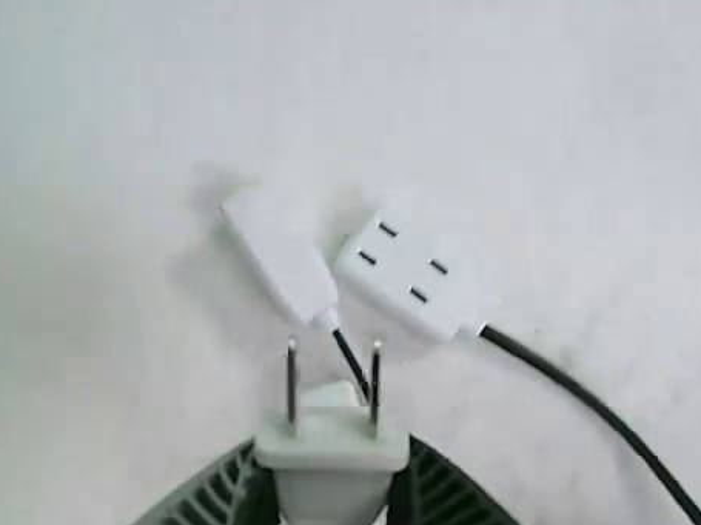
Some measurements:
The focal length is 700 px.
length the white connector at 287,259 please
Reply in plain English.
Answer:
Tip to tip, the white connector at 287,259 measures about 2.1 in.
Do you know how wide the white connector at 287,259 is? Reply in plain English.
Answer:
The white connector at 287,259 is approximately 0.8 in in width.
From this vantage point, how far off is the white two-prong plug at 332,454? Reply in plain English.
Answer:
The estimated depth of the white two-prong plug at 332,454 from the camera is 4.6 in.
